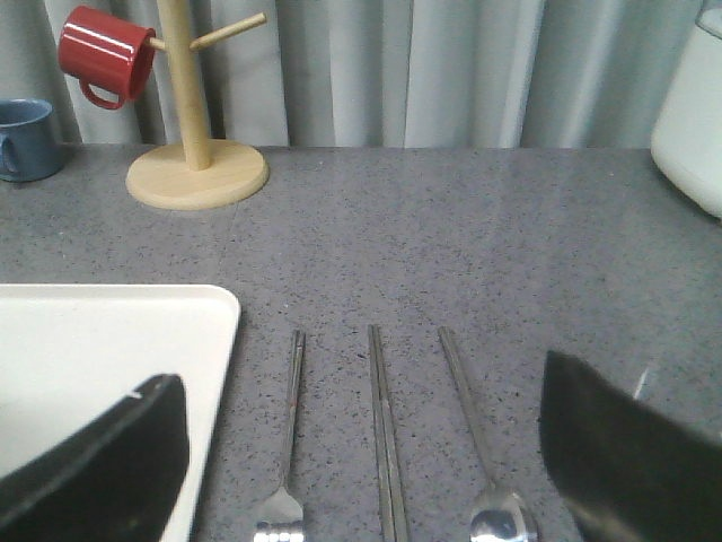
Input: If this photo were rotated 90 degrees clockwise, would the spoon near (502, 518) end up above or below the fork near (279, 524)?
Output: below
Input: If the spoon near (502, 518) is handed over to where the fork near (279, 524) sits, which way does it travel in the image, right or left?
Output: left
